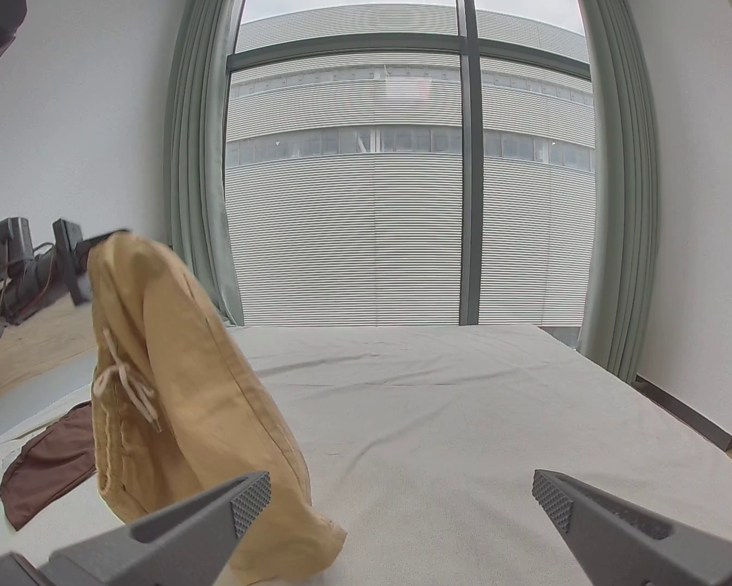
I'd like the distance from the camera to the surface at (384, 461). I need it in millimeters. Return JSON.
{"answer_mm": 470}

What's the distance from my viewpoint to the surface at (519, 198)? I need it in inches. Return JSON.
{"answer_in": 53.6}

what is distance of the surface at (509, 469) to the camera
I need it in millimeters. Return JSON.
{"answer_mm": 403}

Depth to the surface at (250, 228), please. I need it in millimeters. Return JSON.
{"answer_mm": 1559}

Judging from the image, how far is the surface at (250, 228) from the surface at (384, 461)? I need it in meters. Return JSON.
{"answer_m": 1.455}

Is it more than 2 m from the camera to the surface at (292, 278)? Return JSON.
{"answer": false}

